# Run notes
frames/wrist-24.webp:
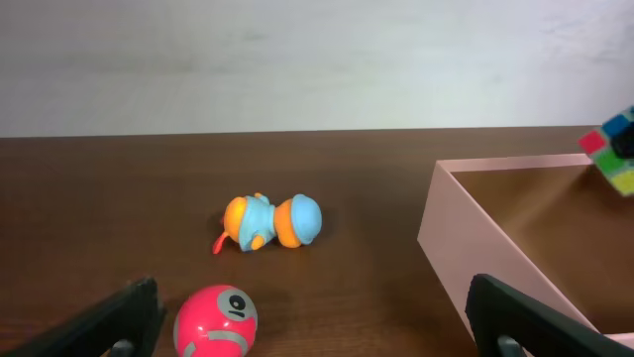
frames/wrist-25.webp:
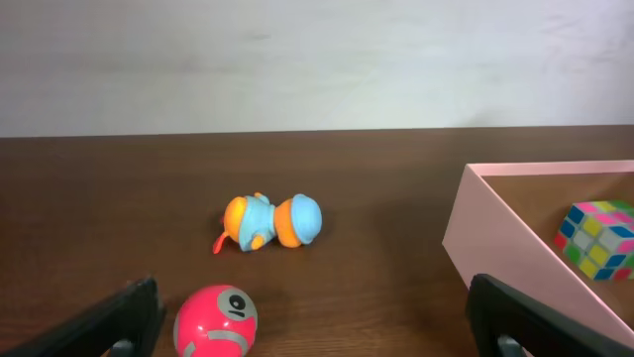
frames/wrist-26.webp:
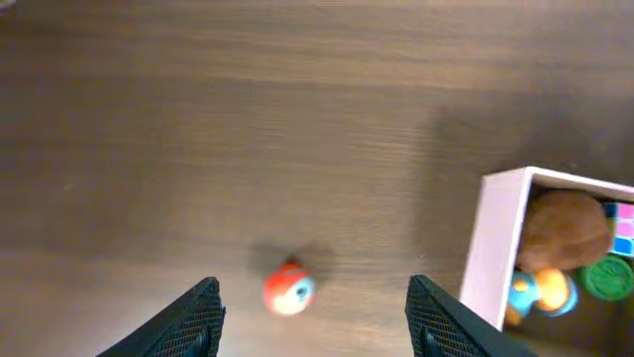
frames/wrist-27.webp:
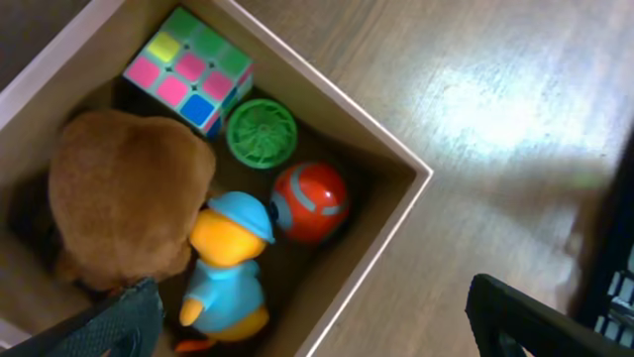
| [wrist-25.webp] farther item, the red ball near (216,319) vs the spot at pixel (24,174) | The spot at pixel (24,174) |
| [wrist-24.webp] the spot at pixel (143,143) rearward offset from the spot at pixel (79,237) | 0.210 metres |
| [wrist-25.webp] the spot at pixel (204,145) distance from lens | 0.562 metres |
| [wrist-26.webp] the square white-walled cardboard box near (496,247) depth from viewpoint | 0.352 metres |
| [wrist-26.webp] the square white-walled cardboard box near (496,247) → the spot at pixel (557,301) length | 0.114 metres |
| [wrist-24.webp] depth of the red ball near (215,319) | 0.213 metres |
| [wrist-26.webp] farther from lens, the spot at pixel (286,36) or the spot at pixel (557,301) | The spot at pixel (286,36) |
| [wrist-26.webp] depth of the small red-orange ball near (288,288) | 0.381 metres |
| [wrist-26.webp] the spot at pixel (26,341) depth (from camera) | 0.457 metres |
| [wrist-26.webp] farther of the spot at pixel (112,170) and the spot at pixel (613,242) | The spot at pixel (112,170) |
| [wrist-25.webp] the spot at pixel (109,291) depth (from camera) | 0.298 metres |
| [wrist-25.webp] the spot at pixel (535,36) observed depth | 0.583 metres |
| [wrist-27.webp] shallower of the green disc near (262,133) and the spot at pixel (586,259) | The green disc near (262,133) |
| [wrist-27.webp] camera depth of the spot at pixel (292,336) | 0.191 metres |
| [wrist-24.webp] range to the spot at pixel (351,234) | 0.374 metres |
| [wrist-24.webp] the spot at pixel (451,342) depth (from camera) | 0.261 metres |
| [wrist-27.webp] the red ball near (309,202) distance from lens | 0.229 metres |
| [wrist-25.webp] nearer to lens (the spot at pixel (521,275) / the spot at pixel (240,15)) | The spot at pixel (521,275) |
